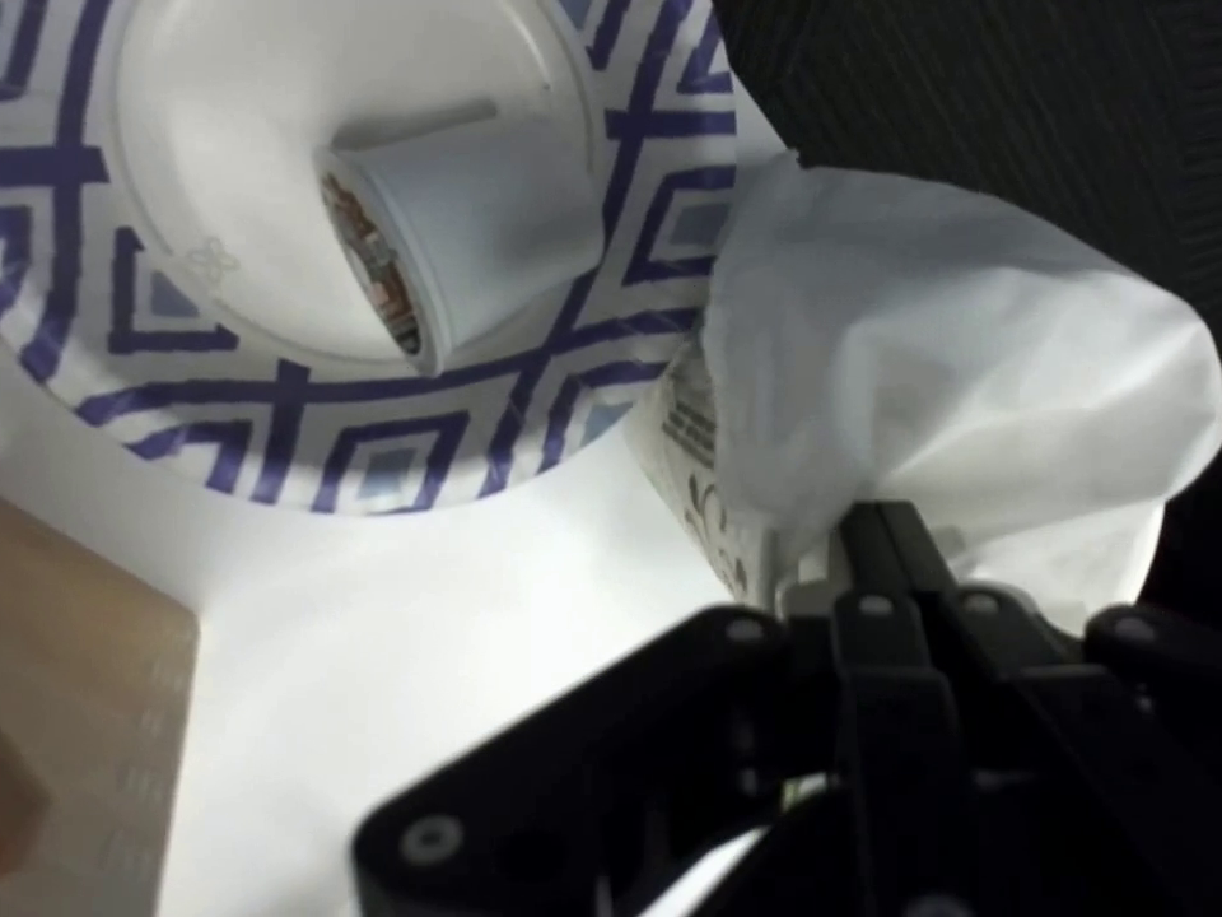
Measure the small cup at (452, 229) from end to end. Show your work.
True span ≈ 5.1 cm
Endpoints: (356, 273), (587, 169)
Span in the image = √((587 − 356)² + (273 − 169)²) = 253 px
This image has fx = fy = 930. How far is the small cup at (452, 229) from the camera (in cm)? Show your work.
Distance from the camera = focal length × true span ÷ span in the image = 930 × 5.1 ÷ 253 = 18.7 cm
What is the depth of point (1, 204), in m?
0.159
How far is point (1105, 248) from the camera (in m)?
1.328
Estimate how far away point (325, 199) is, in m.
0.194
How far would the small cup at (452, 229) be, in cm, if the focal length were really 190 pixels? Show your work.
Distance from the camera = focal length × true span ÷ span in the image = 190 × 5.1 ÷ 253 = 3.8 cm
